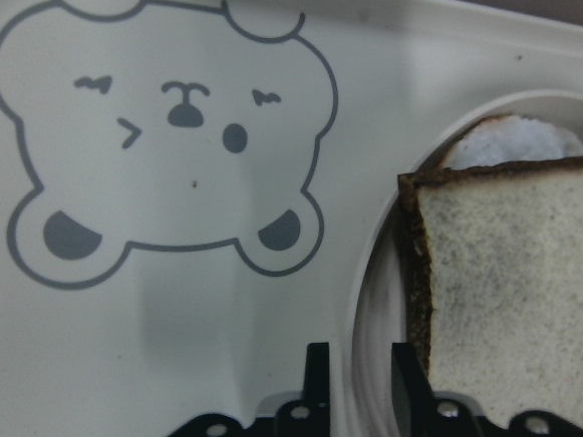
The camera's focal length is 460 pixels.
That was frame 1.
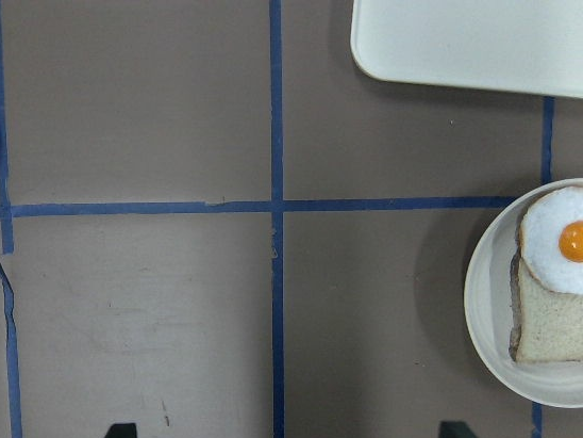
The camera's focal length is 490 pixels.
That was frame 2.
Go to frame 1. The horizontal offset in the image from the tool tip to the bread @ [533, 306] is 0.070 meters right.
